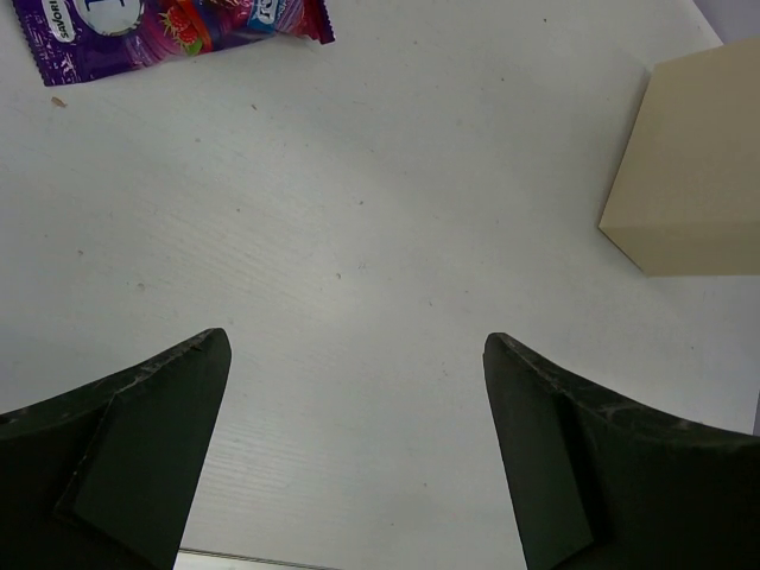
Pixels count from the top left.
Question: How big is the sideways gap from the hand to the pink multicolour candy bag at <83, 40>, and which way? Use a full sentence.
Answer: The side offset from the fingertips to the pink multicolour candy bag works out to 14.8cm to the left.

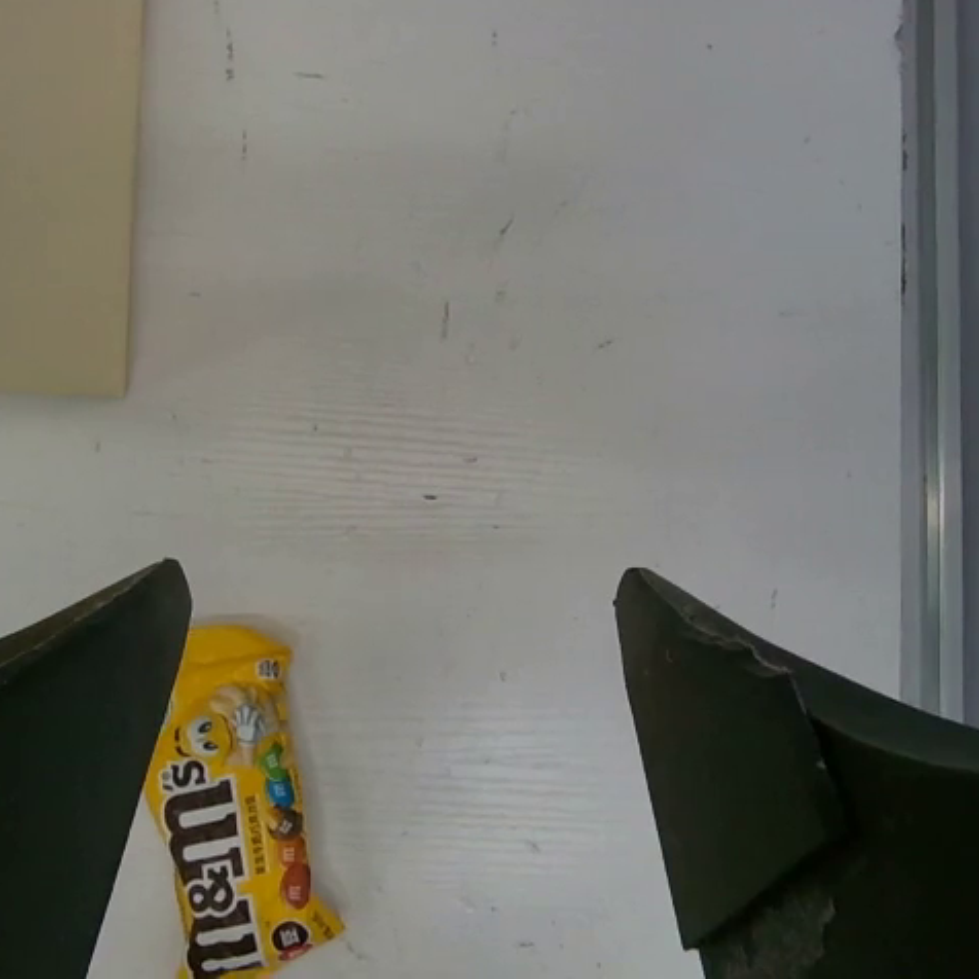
Question: How big is the sideways gap from the hand to the candy bag at <221, 782>, and which way? Use a full sentence.
Answer: The side offset from the fingertips to the candy bag at <221, 782> works out to 6.9cm to the left.

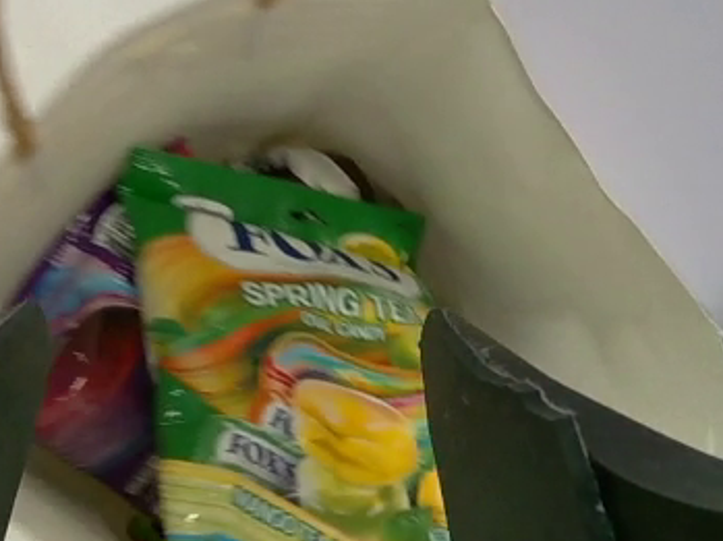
Question: How big is the sideways gap from the hand to the packet at <282, 295>, and which way? Use a full sentence.
Answer: The side offset from the fingertips to the packet at <282, 295> works out to 1.1cm to the right.

